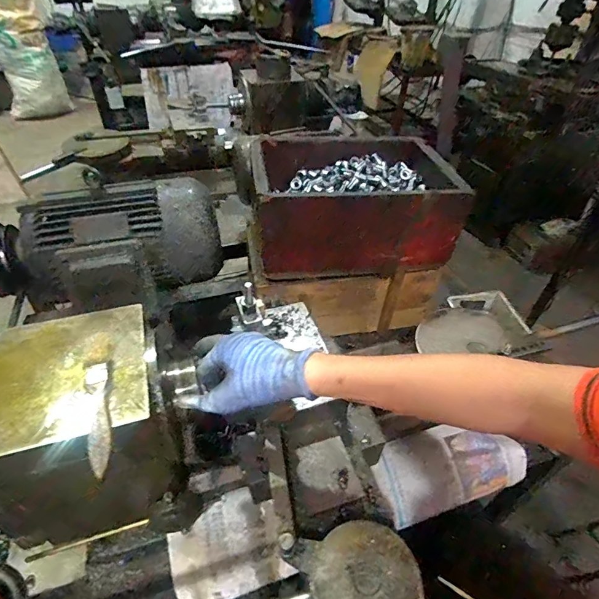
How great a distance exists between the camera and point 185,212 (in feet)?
2.165

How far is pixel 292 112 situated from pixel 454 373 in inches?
44.41

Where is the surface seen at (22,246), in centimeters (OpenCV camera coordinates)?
(-44.3, -8.5, 62.4)

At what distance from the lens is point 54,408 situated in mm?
346

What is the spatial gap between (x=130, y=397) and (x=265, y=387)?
4.86 inches

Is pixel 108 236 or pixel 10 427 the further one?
pixel 108 236

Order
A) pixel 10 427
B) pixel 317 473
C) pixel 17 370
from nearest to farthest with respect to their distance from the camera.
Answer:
pixel 10 427, pixel 17 370, pixel 317 473

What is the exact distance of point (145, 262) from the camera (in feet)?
2.020

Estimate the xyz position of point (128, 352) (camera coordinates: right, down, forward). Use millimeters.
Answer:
(-172, 53, 391)

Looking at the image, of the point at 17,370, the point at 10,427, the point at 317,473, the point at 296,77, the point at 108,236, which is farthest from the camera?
the point at 296,77

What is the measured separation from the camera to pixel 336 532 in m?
0.392

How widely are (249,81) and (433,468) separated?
1.174 meters

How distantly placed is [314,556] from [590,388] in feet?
0.950

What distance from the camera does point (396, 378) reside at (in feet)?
1.162

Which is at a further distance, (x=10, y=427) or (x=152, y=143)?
(x=152, y=143)

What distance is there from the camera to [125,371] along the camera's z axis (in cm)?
37.3

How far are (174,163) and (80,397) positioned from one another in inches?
39.32

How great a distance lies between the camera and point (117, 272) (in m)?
0.597

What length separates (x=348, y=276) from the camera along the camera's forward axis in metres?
0.709

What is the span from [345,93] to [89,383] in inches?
50.36

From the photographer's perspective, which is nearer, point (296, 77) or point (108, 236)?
point (108, 236)

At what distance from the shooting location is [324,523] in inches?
16.39

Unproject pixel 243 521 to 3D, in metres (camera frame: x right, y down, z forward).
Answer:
(-0.076, 0.304, 0.525)
